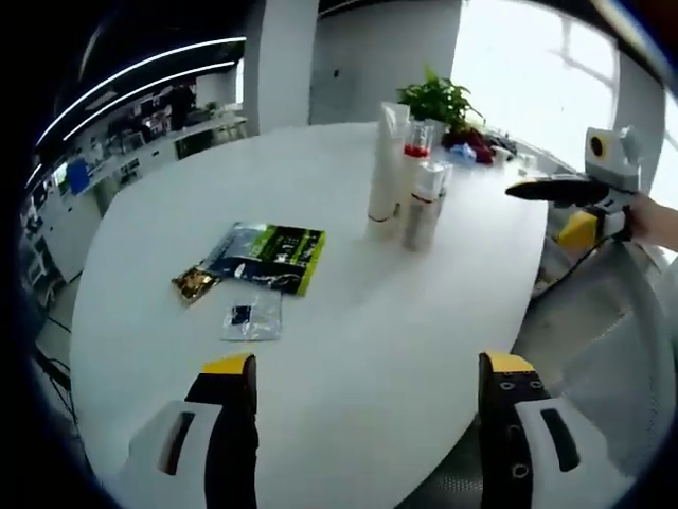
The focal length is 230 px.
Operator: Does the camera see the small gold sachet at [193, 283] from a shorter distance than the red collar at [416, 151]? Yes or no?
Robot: yes
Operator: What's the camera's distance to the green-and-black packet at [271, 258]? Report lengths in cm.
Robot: ~27.1 centimetres
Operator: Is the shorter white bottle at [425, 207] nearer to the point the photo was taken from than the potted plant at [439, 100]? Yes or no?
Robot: yes
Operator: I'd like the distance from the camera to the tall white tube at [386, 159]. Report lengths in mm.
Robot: ~241 millimetres
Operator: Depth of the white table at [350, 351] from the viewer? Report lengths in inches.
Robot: ~7.7 inches
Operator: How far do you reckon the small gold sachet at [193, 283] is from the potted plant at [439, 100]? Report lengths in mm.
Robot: ~1050 millimetres
